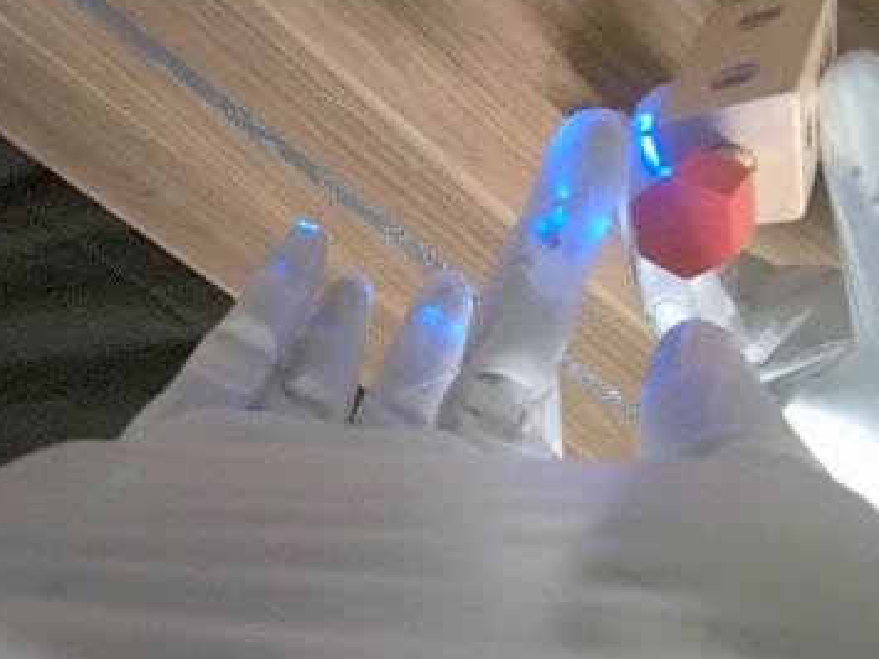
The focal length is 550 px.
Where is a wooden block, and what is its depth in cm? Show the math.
Pixel: (744, 90)
Endpoints: (678, 79), (812, 100)
Size in pixels = √((812 − 678)² + (100 − 79)²) = 136 px
Real size ≈ 3.2 cm
Distance = focal length × real size / size in pixels = 550 × 3.2 / 136 = 12.9 cm
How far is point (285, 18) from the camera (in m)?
0.315
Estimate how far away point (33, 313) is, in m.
0.541
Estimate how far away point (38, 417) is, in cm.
52.4
